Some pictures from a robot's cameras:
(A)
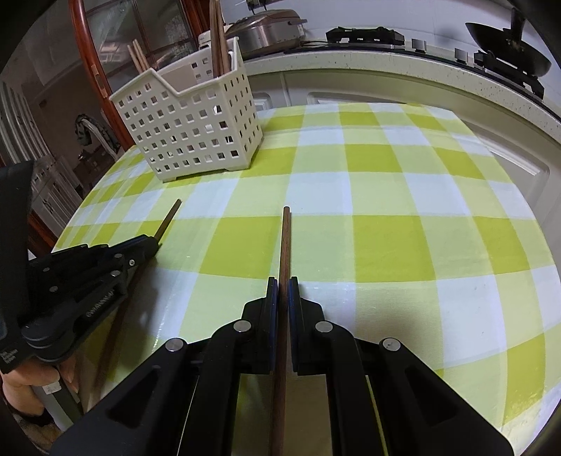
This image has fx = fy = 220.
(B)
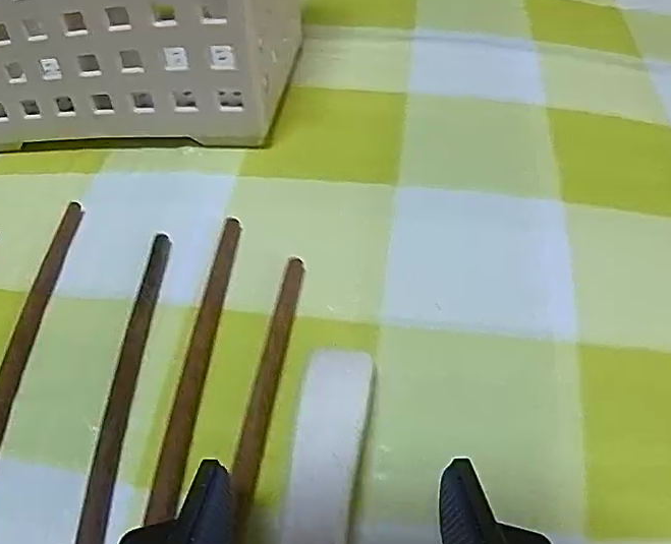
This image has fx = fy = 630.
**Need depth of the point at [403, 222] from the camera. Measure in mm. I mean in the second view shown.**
203

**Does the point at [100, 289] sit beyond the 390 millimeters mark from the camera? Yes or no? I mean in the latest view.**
No

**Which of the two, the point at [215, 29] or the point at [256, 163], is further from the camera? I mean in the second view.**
point at [256, 163]

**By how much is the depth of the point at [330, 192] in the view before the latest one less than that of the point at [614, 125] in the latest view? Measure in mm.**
51

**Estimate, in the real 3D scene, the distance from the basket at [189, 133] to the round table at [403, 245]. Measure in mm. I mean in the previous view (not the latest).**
229

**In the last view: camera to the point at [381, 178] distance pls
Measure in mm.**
217

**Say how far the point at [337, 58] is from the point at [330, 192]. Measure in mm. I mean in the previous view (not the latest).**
350

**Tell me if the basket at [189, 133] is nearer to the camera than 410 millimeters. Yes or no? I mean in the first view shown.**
Yes

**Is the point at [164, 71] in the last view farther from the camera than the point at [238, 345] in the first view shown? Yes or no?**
Yes

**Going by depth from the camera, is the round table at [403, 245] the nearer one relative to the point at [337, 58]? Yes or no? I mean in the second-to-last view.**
Yes

